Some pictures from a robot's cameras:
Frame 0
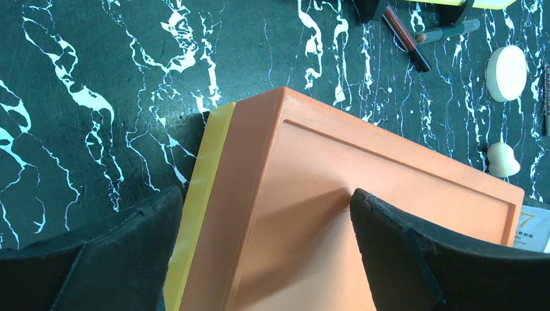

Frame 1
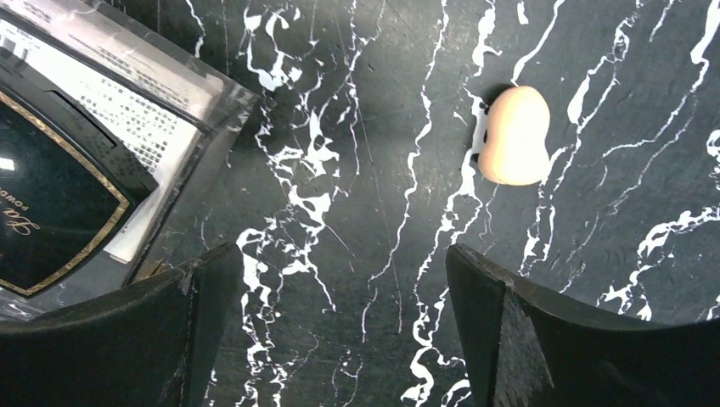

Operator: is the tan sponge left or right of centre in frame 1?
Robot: right
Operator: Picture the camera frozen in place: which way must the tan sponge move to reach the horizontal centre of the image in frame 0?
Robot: left
